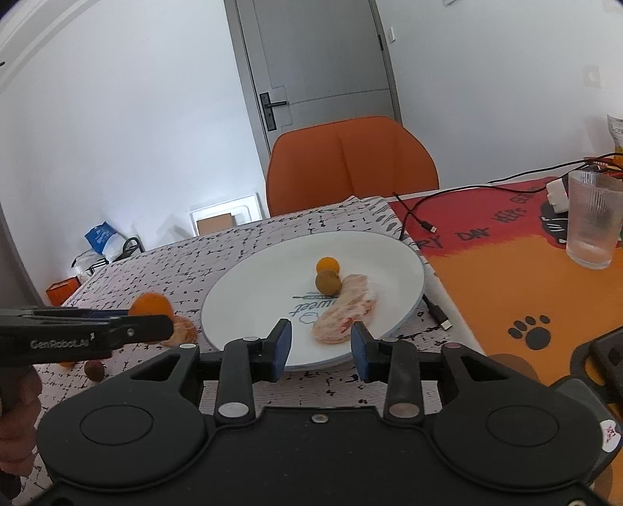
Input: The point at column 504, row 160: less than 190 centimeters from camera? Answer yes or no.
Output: yes
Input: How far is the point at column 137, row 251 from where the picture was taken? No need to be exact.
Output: 181 centimeters
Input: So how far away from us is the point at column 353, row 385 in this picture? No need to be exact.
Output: 20 centimeters
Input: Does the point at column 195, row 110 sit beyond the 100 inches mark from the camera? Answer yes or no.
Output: no
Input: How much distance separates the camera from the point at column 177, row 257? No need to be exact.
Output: 50 centimeters
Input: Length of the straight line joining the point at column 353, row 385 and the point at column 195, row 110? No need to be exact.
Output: 182 centimeters
